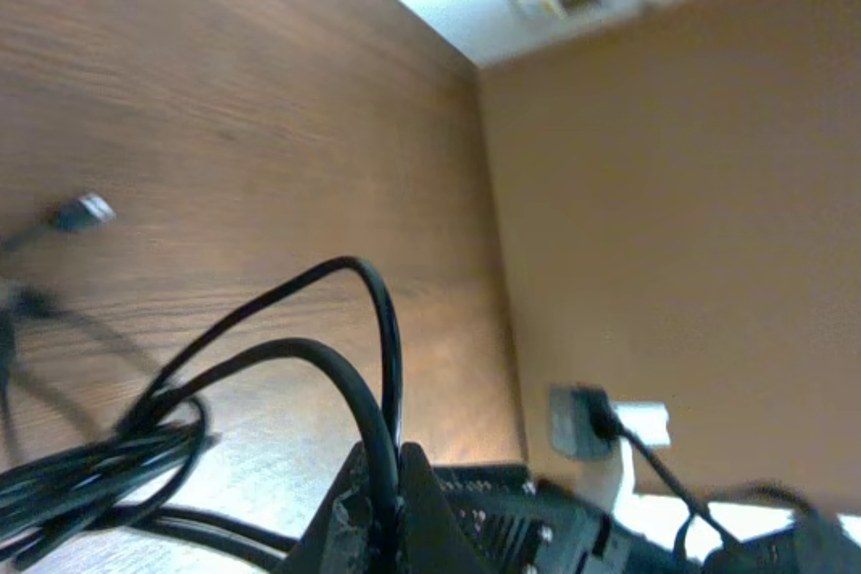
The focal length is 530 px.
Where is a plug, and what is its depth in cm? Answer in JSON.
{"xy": [84, 212], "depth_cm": 30.9}
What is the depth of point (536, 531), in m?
0.267
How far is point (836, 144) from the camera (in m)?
0.801
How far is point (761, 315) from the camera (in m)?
0.860
